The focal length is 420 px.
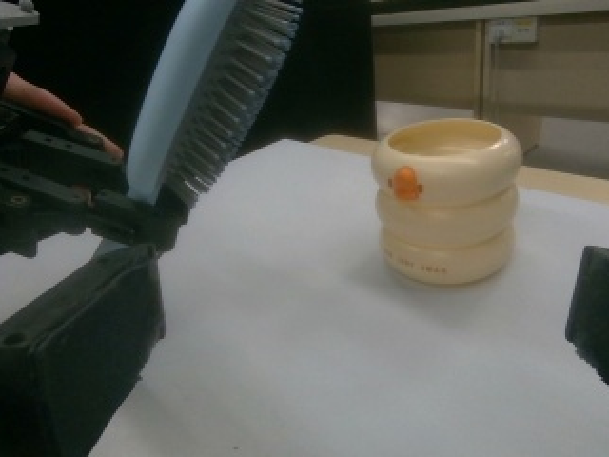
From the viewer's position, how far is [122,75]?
3.924 feet

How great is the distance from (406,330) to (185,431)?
5.82 inches

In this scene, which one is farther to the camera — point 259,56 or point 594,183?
point 594,183

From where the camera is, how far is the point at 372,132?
5.088ft

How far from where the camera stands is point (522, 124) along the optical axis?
1.72 metres

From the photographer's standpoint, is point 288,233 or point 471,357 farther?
point 288,233

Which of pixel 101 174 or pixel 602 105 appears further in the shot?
pixel 602 105

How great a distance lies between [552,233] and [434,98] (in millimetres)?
1708

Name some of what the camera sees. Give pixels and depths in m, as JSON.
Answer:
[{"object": "cream ringed cup", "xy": [448, 200], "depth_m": 0.264}]

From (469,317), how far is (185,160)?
0.20 metres

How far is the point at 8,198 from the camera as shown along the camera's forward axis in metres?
0.18

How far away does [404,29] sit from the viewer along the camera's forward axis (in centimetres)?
181.7

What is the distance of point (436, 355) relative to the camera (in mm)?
251

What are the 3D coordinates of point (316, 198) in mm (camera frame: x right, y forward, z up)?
(15, 473, 34)

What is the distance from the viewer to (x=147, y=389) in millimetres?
270

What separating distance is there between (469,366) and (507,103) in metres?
1.71

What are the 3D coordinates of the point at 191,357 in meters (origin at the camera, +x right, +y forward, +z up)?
(-0.077, 0.288, -0.088)

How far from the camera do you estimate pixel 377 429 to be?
21.6 centimetres
